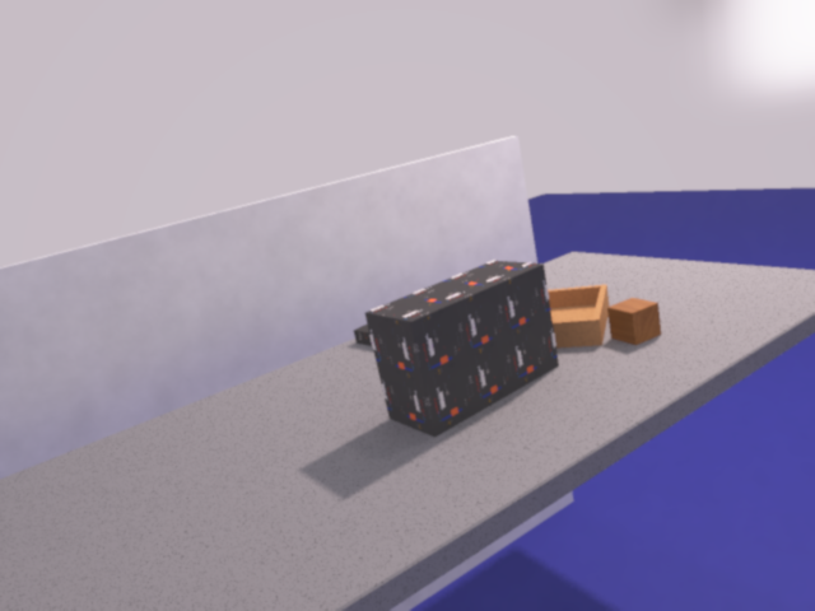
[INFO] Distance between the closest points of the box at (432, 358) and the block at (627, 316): 4 inches
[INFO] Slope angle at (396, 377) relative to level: 90°
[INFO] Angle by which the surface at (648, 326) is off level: 90°
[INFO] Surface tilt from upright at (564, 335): 0°
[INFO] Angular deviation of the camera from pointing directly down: 74°
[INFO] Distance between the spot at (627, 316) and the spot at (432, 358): 12 inches
